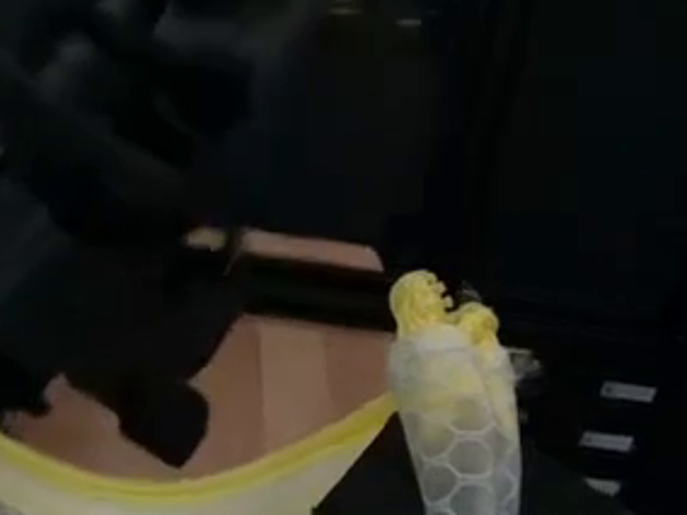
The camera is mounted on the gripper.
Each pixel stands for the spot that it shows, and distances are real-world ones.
The distance from the spot at pixel column 661, row 153 to the spot at pixel column 405, row 110 is 408 millimeters.
The distance from the camera to the spot at pixel column 572, row 436 comes out to 625 millimeters.
Checking the spot at pixel column 429, row 450 against the spot at pixel column 405, row 110, the one with less depth is the spot at pixel column 429, row 450.
The spot at pixel column 661, row 153 has a depth from the camera of 570 millimeters.
In camera coordinates, the spot at pixel column 550, row 264 has a depth of 589 millimeters.
Seen from the camera, the spot at pixel column 589, row 252 lies at a depth of 588 millimeters.
